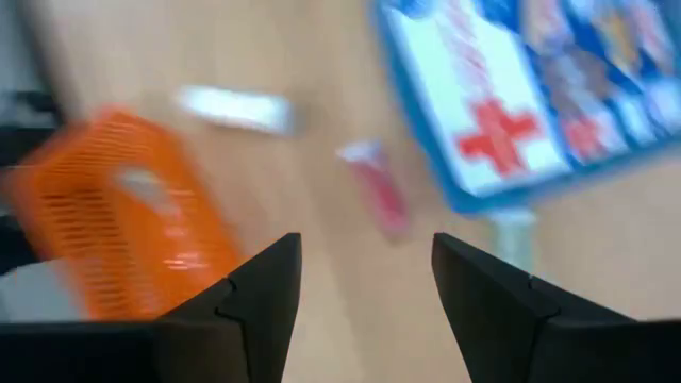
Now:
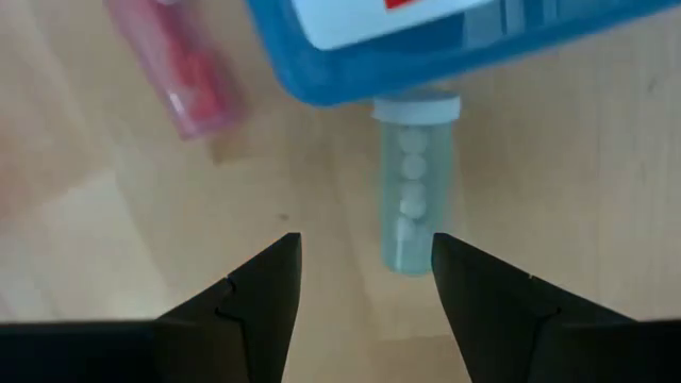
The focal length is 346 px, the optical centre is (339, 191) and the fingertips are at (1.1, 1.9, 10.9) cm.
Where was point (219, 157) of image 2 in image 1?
[395, 244]
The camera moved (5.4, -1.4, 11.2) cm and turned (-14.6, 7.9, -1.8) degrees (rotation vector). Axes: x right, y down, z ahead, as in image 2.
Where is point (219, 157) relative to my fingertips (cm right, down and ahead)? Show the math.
In image 1: (395, 244)
Lens distortion: small
Corrected for the turn = (395, 244) rotated by (14.6, -7.9, 1.8) degrees = (346, 156)
Shift in x = 346 − 219 = 127 px
Pixels from centre = 346 − 339 = 7 px
Depth = (focal length × move right − pixels from centre × move ahead) / shift = (346 × 5.4 − 7 × 11.2) / 127 = (1868.4 − 78.4) / 127 = 1790 / 127 = 14.1 cm
Right of the camera = (x − centre x) × depth / focal length = (219 − 339) × 14.1 / 346 = -4.9 cm
Down from the camera = (y − centre y) × depth / focal length = (157 − 191) × 14.1 / 346 = -1.4 cm
Offset = (right, down, depth) − fingertips = (-4.9, -1.4, 14.1) − (1.1, 1.9, 10.9) = (-6.0, -3.3, 3.2) cm
If I closed now, would that point be between the fingertips? no
